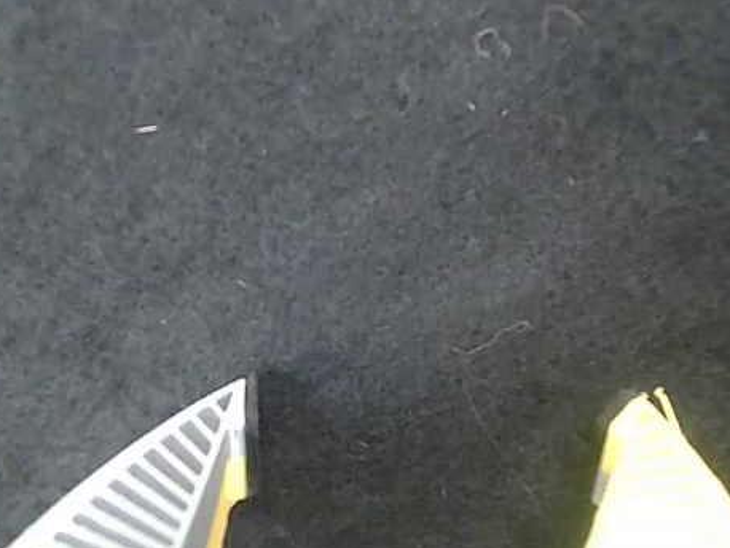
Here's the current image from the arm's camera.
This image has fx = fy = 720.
The Euclidean distance from the surface at (131, 539) to the surface at (90, 534) measures 0.5 cm.
The surface at (456, 309) has a depth from the camera of 12.2 cm.
The direct distance between the surface at (156, 187) and the surface at (402, 510) works out to 6.9 cm.
